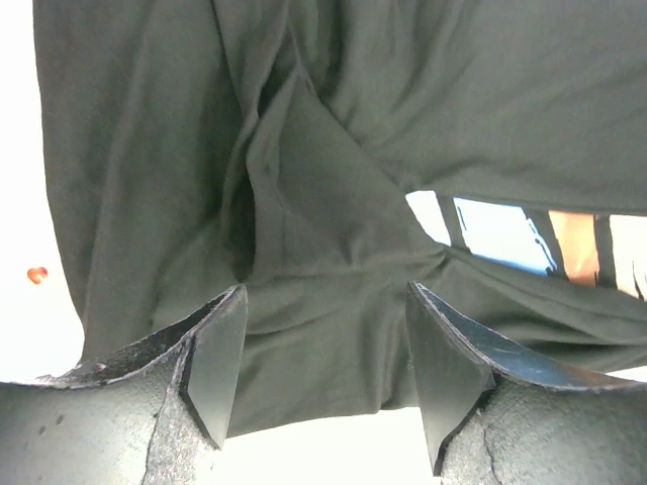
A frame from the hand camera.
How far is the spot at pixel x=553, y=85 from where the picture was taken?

0.208 m

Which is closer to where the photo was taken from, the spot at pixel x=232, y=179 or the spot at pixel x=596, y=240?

the spot at pixel x=232, y=179

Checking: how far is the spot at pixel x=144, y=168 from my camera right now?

0.173 m

